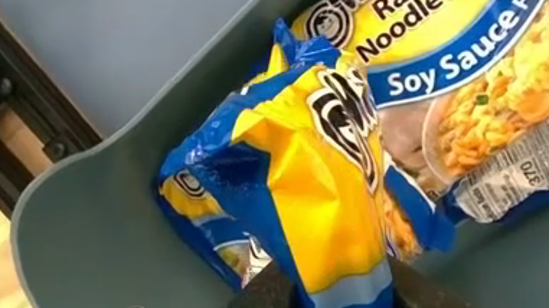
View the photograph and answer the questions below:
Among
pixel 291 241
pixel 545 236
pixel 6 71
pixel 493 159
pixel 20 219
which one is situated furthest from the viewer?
pixel 6 71

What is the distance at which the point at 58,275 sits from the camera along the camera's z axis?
0.184 m

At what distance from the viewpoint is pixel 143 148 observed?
0.215m

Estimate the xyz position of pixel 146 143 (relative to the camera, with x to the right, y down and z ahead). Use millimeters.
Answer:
(-58, -5, 214)

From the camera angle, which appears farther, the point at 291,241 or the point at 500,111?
the point at 500,111

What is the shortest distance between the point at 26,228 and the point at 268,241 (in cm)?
13.2

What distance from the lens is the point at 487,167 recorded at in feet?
0.649

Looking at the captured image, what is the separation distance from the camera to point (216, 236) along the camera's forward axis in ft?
0.776

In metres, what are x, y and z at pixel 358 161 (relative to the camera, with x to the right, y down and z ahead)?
(0.014, 0.001, 0.079)

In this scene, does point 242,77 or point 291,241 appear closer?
point 291,241

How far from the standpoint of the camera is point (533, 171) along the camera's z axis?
19.5 cm

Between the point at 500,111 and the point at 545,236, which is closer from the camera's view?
the point at 500,111

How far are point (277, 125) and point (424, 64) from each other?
5.17 inches

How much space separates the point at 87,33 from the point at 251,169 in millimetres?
226

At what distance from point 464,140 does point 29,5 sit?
24.3 cm

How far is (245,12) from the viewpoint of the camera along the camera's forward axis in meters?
0.178

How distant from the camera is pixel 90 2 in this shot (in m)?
0.265

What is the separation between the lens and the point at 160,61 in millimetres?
268

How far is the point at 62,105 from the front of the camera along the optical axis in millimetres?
276

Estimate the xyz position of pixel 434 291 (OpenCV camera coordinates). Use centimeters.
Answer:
(2.8, 2.4, 7.8)

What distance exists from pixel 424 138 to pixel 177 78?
0.339 ft

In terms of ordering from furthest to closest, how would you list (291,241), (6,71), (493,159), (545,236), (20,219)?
(6,71) → (545,236) → (493,159) → (20,219) → (291,241)

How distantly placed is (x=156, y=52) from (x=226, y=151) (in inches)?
7.99
